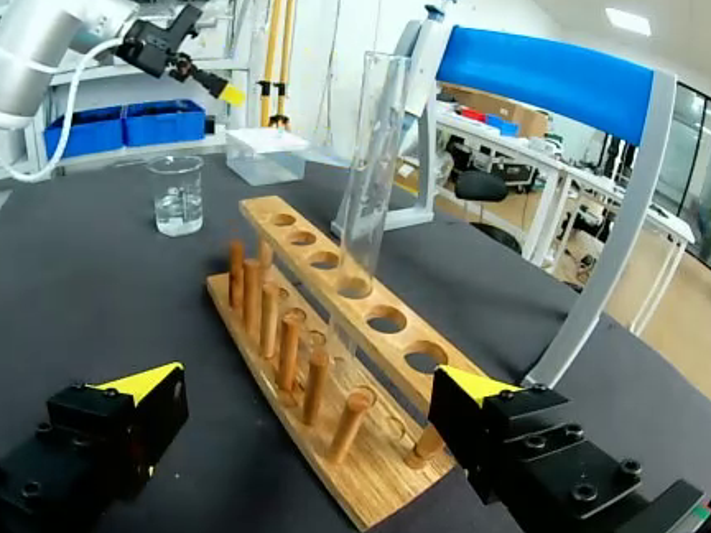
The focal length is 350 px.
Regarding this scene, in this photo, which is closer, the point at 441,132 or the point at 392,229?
the point at 392,229

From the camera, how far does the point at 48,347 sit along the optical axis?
0.636ft

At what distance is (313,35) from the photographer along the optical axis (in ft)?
6.985

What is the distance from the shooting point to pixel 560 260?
91.41 inches

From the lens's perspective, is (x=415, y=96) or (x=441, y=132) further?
(x=441, y=132)

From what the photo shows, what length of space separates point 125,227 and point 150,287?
140 millimetres

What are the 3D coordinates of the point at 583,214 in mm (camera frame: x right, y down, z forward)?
(2181, -446, 2751)

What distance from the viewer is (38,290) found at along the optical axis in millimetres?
239

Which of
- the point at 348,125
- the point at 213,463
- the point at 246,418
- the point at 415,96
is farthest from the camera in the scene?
the point at 348,125

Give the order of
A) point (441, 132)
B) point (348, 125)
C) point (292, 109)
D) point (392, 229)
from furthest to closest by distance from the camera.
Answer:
point (441, 132), point (348, 125), point (292, 109), point (392, 229)

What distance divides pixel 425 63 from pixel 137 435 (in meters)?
0.350

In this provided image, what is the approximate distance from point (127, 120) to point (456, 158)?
9.180 feet

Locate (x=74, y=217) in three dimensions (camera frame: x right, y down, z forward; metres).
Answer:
(-0.387, -0.063, 0.363)

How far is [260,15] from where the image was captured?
1372mm

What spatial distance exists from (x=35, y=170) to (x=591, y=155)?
21.475ft

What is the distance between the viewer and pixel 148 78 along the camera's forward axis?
165.2cm

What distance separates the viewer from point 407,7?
2436 millimetres

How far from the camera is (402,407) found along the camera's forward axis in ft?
0.762

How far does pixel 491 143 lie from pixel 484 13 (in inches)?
103.26

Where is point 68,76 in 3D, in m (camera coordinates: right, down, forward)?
(-1.251, -0.845, 0.966)

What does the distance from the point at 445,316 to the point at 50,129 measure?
181.4cm

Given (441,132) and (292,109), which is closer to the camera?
(292,109)

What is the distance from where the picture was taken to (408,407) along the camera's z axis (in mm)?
232
